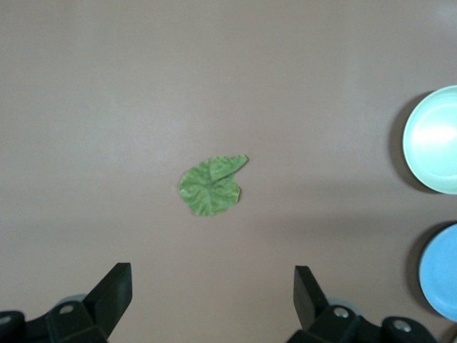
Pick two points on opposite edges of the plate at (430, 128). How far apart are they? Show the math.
Actual span ≈ 17.3 cm
Edges: (429, 94), (429, 187)
Span in pixels = 187 − 94 = 93 px
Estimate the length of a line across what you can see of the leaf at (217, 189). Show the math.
Actual span ≈ 10.3 cm
Edges: (207, 160), (225, 210)
Span in pixels = √((225 − 207)² + (210 − 160)²) = 53 px
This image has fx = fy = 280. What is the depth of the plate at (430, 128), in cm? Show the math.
Distance = focal length × actual span ÷ span in pixels = 280 × 17.3 ÷ 93 = 52.1 cm
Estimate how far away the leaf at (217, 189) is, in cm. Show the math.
Distance = focal length × actual span ÷ span in pixels = 280 × 10.3 ÷ 53 = 54.4 cm
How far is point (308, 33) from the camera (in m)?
0.518
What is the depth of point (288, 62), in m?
0.521
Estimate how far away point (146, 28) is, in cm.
52.2
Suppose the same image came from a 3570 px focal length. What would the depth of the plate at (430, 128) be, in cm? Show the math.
Distance = focal length × actual span ÷ span in pixels = 3570 × 17.3 ÷ 93 = 664.1 cm
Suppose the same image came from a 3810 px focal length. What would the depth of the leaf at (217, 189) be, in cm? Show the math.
Distance = focal length × actual span ÷ span in pixels = 3810 × 10.3 ÷ 53 = 740.4 cm
